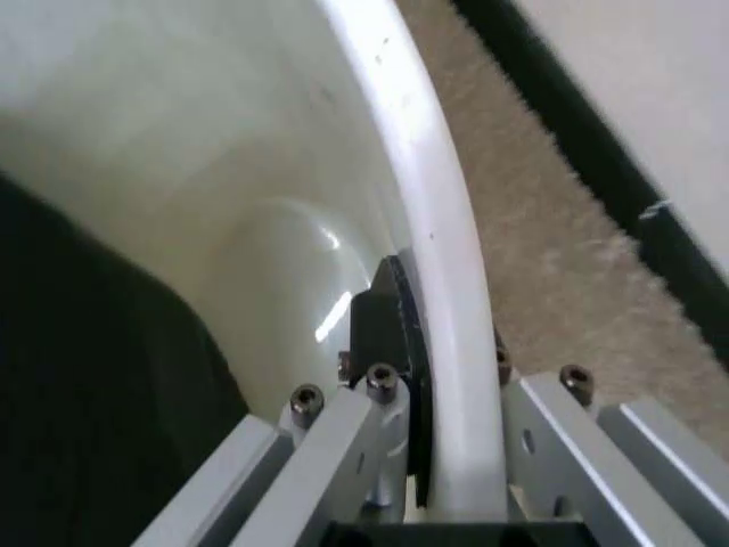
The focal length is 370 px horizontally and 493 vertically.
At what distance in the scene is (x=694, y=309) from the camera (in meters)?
0.310

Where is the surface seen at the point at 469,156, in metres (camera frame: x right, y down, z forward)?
(0.104, -0.085, 0.349)

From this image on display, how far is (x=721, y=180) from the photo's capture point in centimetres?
24.0

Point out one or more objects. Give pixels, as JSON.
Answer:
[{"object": "bin", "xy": [439, 229]}, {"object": "bag", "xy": [80, 386]}]

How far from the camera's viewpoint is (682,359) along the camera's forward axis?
320 millimetres

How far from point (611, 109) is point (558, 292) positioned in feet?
0.393

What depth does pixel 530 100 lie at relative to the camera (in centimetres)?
33.9

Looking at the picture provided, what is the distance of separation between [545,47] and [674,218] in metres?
0.143

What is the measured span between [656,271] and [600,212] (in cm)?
5.9

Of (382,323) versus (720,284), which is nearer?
(382,323)

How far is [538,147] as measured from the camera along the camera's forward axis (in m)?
0.341

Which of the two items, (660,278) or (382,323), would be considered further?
(660,278)

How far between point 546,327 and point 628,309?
7.3 cm

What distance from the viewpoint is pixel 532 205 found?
13.36 inches

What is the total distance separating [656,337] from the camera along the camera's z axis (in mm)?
323

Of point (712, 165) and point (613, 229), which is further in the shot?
point (613, 229)

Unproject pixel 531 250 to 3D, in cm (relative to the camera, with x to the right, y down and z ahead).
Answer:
(15.7, -1.8, 33.7)

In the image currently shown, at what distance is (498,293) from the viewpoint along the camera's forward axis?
13.30 inches
